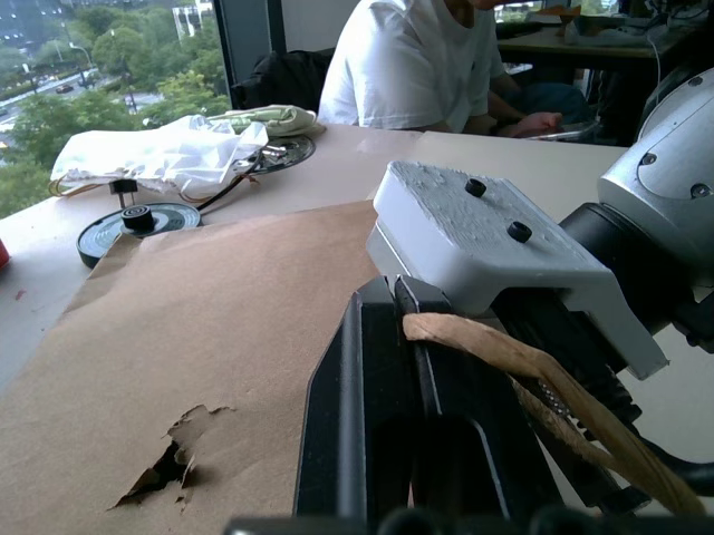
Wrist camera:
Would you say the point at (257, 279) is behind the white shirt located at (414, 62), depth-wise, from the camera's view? no
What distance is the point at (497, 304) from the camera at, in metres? Roughly 0.112 m from the viewpoint.
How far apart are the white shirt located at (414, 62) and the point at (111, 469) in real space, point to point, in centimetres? Estimated: 84.4 cm.
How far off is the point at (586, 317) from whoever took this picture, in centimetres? Close to 12.2 cm.
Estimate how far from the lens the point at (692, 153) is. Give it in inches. 5.2 in.
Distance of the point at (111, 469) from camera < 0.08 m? no
